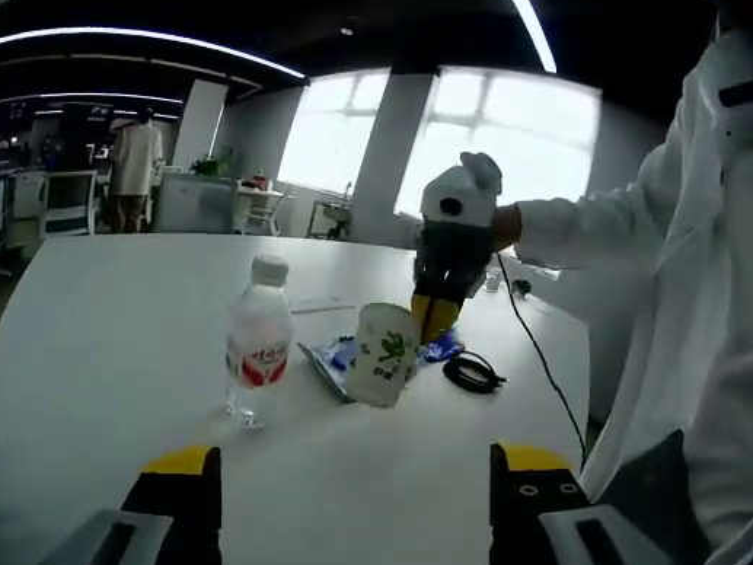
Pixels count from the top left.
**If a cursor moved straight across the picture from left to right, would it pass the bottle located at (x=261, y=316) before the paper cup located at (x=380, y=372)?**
yes

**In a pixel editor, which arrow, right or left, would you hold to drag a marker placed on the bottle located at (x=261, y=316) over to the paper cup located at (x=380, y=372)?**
right

